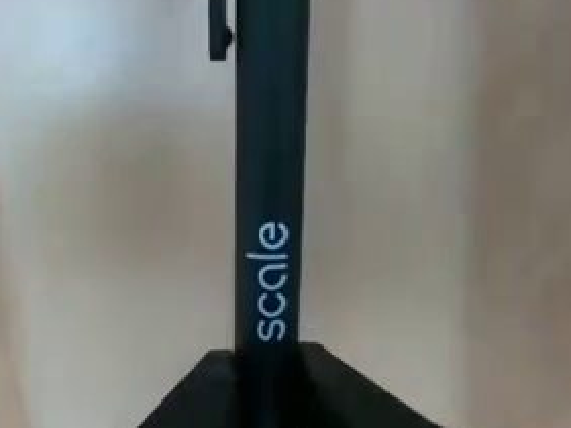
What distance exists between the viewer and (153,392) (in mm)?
135

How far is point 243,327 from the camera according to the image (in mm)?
95

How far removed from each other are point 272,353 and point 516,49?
6.6 cm

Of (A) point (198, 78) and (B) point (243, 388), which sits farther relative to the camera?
(A) point (198, 78)

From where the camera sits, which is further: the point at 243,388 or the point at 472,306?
the point at 472,306

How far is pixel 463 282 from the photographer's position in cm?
12.8

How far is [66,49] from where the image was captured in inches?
4.64

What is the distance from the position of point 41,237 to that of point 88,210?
0.038 ft

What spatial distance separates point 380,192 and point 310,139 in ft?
0.052

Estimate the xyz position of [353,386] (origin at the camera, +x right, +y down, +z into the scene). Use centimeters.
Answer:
(0.9, 2.3, 8.9)

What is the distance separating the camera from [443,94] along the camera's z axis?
4.72 inches

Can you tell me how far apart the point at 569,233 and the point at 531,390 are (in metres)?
0.032

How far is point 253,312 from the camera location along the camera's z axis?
3.70 inches

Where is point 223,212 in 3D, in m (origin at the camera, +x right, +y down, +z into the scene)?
(-0.012, 0.000, 0.125)

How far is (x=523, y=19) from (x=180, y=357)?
0.287 ft

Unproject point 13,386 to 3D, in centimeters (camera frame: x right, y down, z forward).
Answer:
(-5.9, 3.7, 13.5)

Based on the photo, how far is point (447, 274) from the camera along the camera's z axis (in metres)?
0.128

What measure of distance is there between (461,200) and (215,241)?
0.046 meters

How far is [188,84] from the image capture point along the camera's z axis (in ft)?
0.391

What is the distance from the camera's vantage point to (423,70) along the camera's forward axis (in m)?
0.119

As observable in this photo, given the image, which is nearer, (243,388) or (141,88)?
(243,388)
